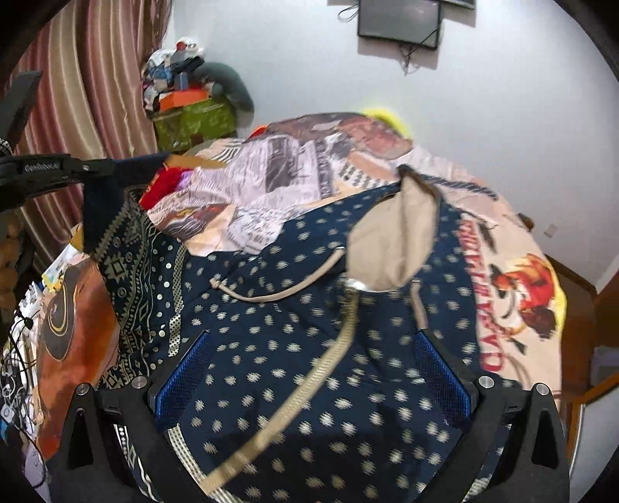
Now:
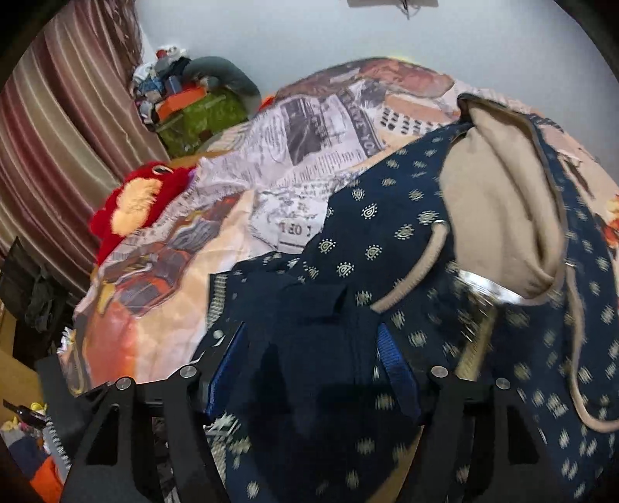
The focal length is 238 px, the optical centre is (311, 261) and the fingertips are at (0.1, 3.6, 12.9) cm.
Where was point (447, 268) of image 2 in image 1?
[340, 274]
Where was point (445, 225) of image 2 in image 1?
[343, 250]
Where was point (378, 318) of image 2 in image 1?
[292, 295]
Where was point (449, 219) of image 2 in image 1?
[347, 248]
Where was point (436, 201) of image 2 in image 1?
[342, 237]
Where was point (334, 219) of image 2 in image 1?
[283, 237]
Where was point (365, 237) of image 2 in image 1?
[297, 249]
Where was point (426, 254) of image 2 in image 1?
[326, 263]
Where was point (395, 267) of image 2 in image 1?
[309, 268]
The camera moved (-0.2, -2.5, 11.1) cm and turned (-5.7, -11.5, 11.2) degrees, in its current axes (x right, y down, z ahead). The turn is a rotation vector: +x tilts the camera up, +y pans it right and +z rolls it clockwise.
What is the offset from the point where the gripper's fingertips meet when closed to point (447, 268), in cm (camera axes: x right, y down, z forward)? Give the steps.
Same point in image 1: (340, 274)
Lens distortion: too large to triangulate
Depth by eye ≈ 11.8 cm
Right of the camera ≈ 7.6 cm
Down from the camera ≈ 0.4 cm
From the fingertips = (right, down, depth) - fingertips = (7.6, 0.4, 11.8) - (0.1, 3.6, 12.9) = (7.5, -3.2, -1.1) cm
Would the fingertips close on that exact spot? no
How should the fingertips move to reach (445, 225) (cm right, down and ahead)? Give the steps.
Same point in image 1: (343, 250)
Lens distortion: too large to triangulate
Depth by eye ≈ 11.8 cm
Right of the camera ≈ 7.6 cm
Down from the camera ≈ -2.0 cm
From the fingertips = (right, down, depth) - fingertips = (7.6, -2.0, 11.8) - (0.1, 3.6, 12.9) = (7.5, -5.6, -1.1) cm
Would the fingertips close on that exact spot? no
